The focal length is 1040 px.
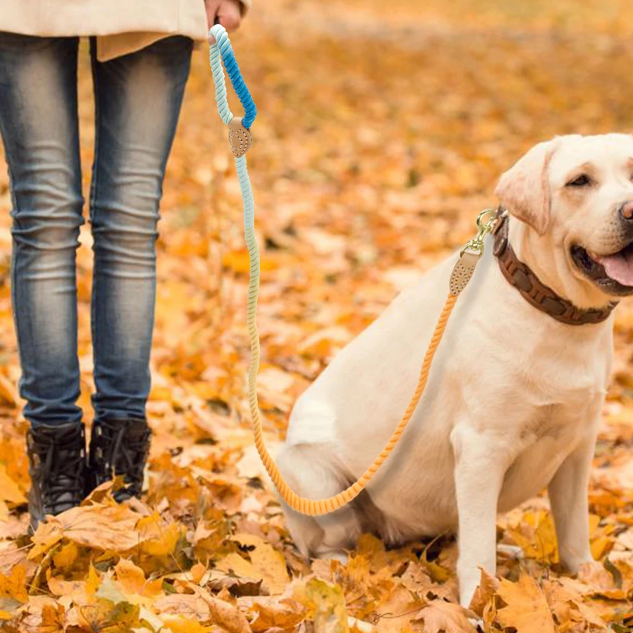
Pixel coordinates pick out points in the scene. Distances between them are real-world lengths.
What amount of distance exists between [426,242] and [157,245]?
182 cm

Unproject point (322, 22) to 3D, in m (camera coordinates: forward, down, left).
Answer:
(17.45, -4.94, -0.10)

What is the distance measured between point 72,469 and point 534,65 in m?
11.6

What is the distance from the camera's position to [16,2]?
8.82 ft

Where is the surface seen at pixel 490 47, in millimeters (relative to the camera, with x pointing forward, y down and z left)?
(15034, -3907, -2527)

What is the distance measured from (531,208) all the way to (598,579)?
3.67 ft

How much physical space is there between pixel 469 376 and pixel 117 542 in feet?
3.40

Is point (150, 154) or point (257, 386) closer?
point (150, 154)

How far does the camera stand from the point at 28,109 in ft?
9.23

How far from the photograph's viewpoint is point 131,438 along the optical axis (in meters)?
3.16

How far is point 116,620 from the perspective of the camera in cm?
235

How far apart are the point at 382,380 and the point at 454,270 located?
0.44 metres

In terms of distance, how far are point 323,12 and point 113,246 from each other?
1724cm

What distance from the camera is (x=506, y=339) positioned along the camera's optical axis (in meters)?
2.74

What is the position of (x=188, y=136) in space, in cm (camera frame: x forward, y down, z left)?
(894, -155, 110)

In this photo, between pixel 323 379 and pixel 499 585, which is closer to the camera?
pixel 499 585

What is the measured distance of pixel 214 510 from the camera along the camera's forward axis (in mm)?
3194

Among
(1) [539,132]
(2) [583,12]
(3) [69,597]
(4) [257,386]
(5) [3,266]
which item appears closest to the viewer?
(3) [69,597]

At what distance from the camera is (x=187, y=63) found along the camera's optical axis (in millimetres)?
3037

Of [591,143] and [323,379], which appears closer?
[591,143]

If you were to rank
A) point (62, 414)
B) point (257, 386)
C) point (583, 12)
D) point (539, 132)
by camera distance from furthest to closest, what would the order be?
point (583, 12) > point (539, 132) > point (257, 386) > point (62, 414)

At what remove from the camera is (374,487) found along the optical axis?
3.14m

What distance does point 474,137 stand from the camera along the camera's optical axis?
9.78 meters
